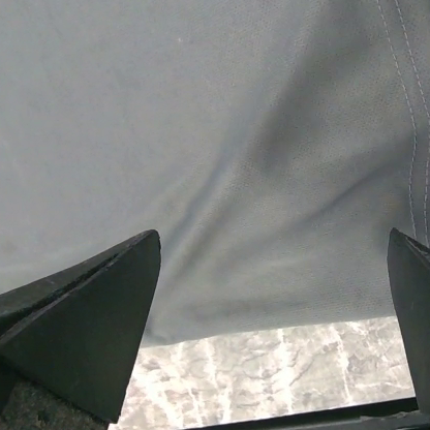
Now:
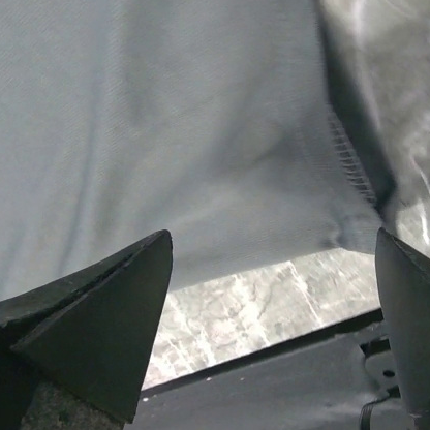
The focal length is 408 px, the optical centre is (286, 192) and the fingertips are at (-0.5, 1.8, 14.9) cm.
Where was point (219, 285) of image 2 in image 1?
[263, 345]
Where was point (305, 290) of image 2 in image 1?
[345, 367]
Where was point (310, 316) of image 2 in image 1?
[341, 392]
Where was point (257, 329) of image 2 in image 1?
[285, 395]
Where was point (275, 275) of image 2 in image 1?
[321, 347]
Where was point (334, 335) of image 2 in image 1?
[360, 416]
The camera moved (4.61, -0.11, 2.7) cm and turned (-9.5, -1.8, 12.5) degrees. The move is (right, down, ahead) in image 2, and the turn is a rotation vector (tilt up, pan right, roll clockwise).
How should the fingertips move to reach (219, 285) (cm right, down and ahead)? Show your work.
Match in image 1: (263, 345)
Lens distortion: small
Corrected for the turn = (263, 345) rotated by (9.5, 1.8, -12.5) degrees = (301, 272)
Disparity in x = 301 - 219 = 82 px
Pixels from centre = 301 - 286 = 15 px
Depth = (focal length · move right - pixels from centre · move ahead) / disparity = (408 · 4.61 - 15 · 2.7) / 82 = (1880.88 - 40.5) / 82 = 1840.38 / 82 = 22.4 cm
Right of the camera = (x - centre x) · depth / focal length = (219 - 286) · 22.4 / 408 = -3.7 cm
Down from the camera = (y - centre y) · depth / focal length = (285 - 192) · 22.4 / 408 = 5.1 cm
Offset = (right, down, depth) - fingertips = (-3.7, 5.1, 22.4) - (-0.5, 1.8, 14.9) = (-3.2, 3.3, 7.5) cm
Between the fingers? no
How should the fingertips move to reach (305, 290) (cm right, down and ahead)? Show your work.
Match in image 1: (345, 367)
Lens distortion: small
Corrected for the turn = (345, 367) rotated by (9.5, 1.8, -12.5) degrees = (382, 276)
Disparity in x = 382 - 305 = 77 px
Pixels from centre = 382 - 286 = 96 px
Depth = (focal length · move right - pixels from centre · move ahead) / disparity = (408 · 4.61 - 96 · 2.7) / 77 = (1880.88 - 259.2) / 77 = 1621.68 / 77 = 21.1 cm
Right of the camera = (x - centre x) · depth / focal length = (305 - 286) · 21.1 / 408 = 1.0 cm
Down from the camera = (y - centre y) · depth / focal length = (290 - 192) · 21.1 / 408 = 5.1 cm
Offset = (right, down, depth) - fingertips = (1.0, 5.1, 21.1) - (-0.5, 1.8, 14.9) = (1.5, 3.3, 6.2) cm
Between the fingers? no
